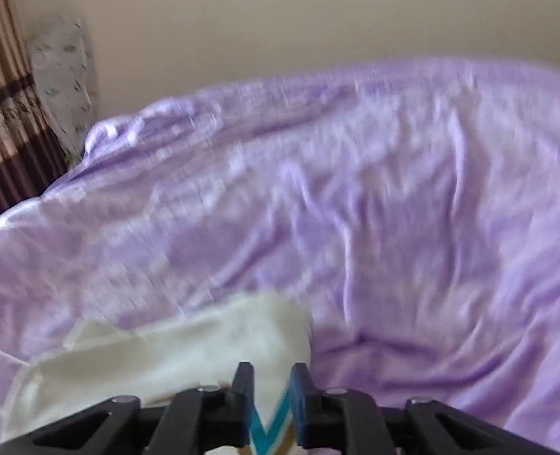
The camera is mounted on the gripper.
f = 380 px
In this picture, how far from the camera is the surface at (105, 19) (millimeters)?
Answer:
1639 millimeters
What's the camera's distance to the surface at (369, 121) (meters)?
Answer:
0.703 meters
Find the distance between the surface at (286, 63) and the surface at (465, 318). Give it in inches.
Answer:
65.0 inches
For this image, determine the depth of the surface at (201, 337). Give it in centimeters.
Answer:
29.1 centimeters
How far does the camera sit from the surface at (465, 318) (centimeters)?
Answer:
28.9 centimeters
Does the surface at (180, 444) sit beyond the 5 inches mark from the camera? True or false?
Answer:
false
